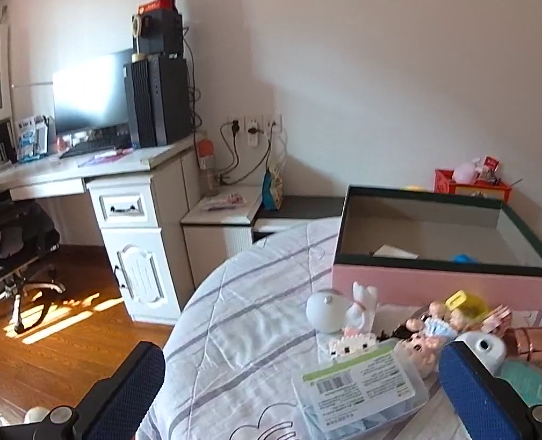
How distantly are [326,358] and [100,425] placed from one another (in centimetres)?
24.5

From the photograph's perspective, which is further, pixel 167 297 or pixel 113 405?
pixel 167 297

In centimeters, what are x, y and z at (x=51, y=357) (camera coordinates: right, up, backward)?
(-101.8, -58.9, -116.9)

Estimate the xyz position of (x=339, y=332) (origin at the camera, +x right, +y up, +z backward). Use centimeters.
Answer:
(6.6, -11.1, -30.8)

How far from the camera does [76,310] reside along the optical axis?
58.35 inches

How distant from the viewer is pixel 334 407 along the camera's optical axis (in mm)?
193

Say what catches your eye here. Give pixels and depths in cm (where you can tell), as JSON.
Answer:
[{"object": "desk", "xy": [91, 175], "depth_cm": 112.2}, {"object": "pink box", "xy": [441, 279], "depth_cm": 31.6}, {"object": "clear lidded case", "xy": [360, 391]}, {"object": "small doll", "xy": [423, 341], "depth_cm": 24.1}]

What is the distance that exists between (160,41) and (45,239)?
1.130 metres

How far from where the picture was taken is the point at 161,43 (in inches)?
45.59

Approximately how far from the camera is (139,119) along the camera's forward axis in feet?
4.002

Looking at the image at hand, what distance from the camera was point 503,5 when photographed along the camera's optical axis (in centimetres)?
105.5

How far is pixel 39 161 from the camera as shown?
153.8 cm

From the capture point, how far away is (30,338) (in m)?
1.270

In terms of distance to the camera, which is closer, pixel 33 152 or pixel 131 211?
pixel 131 211

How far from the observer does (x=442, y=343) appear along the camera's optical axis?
22.9cm

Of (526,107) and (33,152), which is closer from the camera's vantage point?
(526,107)

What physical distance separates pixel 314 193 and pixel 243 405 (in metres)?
1.407

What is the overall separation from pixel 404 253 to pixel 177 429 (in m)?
0.326
